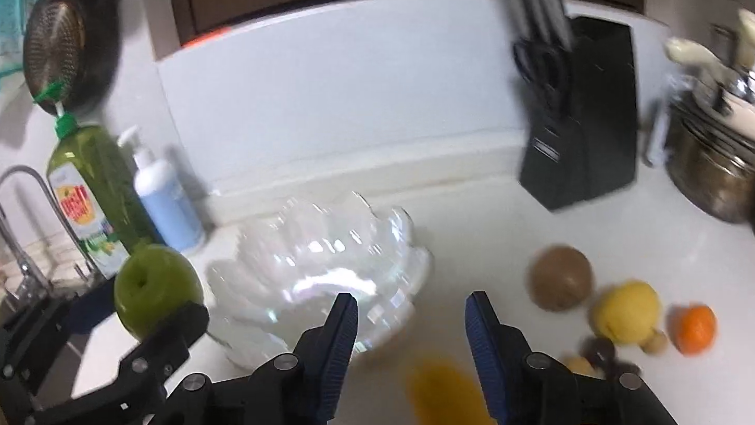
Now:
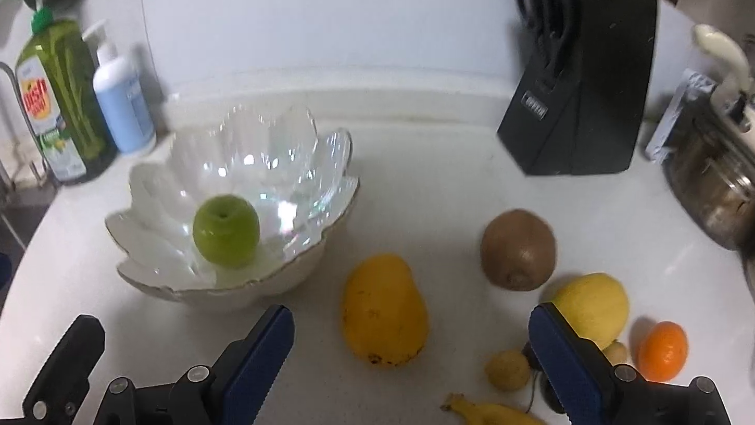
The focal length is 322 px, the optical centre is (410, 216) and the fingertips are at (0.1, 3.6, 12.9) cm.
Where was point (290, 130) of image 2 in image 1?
[347, 215]
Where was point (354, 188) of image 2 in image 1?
[426, 257]
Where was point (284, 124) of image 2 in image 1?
[341, 210]
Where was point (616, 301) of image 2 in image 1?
[647, 297]
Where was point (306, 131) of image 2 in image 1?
[363, 213]
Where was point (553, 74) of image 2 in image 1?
[558, 121]
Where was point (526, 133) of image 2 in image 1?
[544, 175]
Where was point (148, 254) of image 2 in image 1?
[247, 343]
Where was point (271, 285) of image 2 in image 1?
[376, 349]
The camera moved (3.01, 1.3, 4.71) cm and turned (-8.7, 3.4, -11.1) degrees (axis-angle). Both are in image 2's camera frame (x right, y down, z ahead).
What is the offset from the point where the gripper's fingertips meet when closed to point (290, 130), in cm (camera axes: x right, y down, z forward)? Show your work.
Same point in image 1: (347, 215)
Lens distortion: too large to triangulate
Depth ~ 26.1 cm
Right of the camera ~ -10.6 cm
Down from the camera ~ -7.5 cm
From the fingertips = (right, down, depth) - fingertips = (-10.6, -7.5, 26.1) - (0.1, 3.6, 12.9) = (-10.7, -11.1, 13.2) cm
Is that point where the fingertips would close? no
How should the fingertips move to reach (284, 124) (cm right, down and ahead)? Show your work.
Same point in image 1: (341, 210)
Lens distortion: too large to triangulate
Depth ~ 26.1 cm
Right of the camera ~ -11.2 cm
Down from the camera ~ -8.1 cm
From the fingertips = (right, down, depth) - fingertips = (-11.2, -8.1, 26.1) - (0.1, 3.6, 12.9) = (-11.3, -11.7, 13.2) cm
Is that point where the fingertips would close? no
